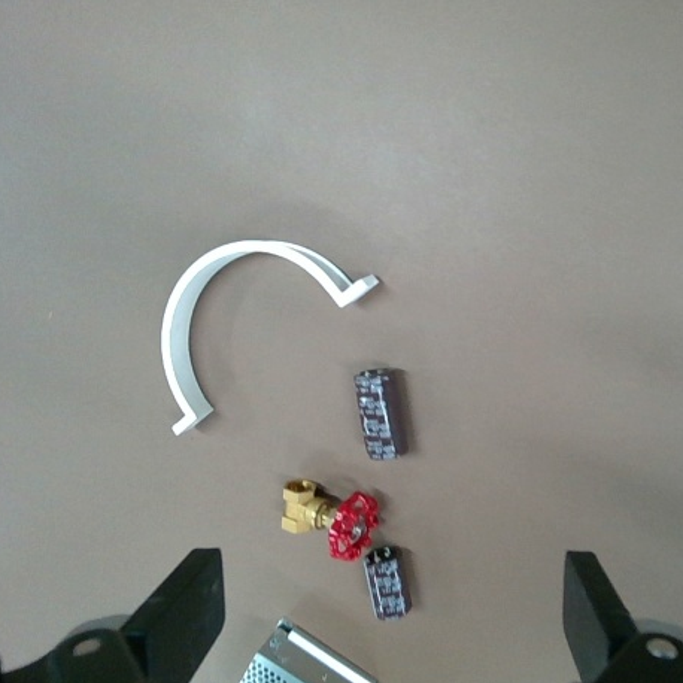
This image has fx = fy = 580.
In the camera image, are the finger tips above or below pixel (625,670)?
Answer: above
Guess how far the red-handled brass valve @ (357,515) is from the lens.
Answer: 41.2 cm
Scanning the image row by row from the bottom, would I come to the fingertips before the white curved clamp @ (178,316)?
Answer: yes
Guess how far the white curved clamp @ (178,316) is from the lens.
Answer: 43.5 cm
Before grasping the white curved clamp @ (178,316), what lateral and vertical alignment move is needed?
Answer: 18.0 cm left and 7.4 cm up
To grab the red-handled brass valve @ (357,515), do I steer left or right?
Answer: left
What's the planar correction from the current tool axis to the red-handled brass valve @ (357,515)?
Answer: 4.2 cm left and 6.7 cm down
